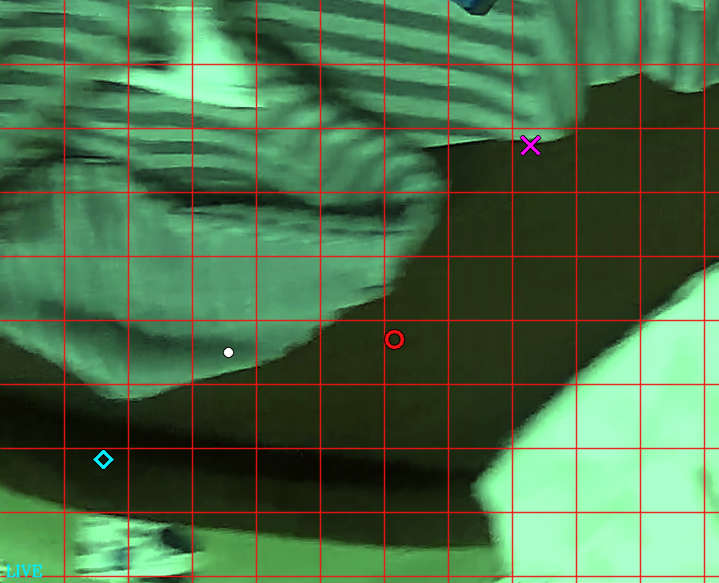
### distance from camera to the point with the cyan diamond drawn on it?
About 0.477m.

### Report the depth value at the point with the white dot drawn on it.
About 0.418m.

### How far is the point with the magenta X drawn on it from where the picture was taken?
About 0.349m.

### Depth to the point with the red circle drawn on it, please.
About 0.460m.

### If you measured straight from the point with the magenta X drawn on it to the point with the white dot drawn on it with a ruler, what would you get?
About 0.228m.

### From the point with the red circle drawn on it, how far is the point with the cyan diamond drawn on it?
About 0.246m.

